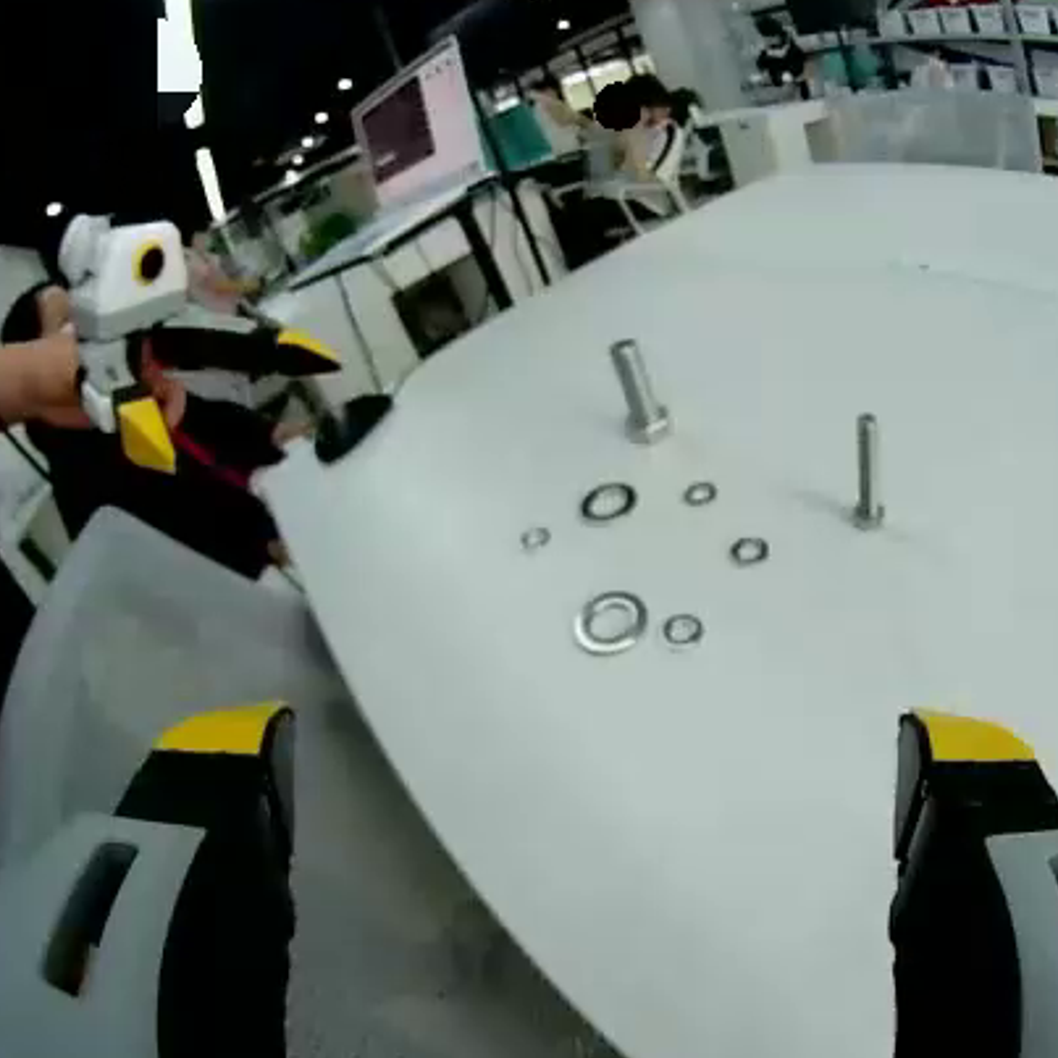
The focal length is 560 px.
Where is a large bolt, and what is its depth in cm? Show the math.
Pixel: (647, 418)
Endpoints: (631, 341), (651, 441)
Size in pixels = sqrt((651 - 631)**2 + (441 - 341)**2) = 102 px
Actual size ~ 6.6 cm
Depth = focal length * actual size / size in pixels = 560 * 6.6 / 102 = 36.2 cm
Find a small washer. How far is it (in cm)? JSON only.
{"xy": [613, 620], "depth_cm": 25.2}
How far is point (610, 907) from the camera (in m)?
0.147
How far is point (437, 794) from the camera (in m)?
0.205
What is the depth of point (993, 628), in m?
0.168
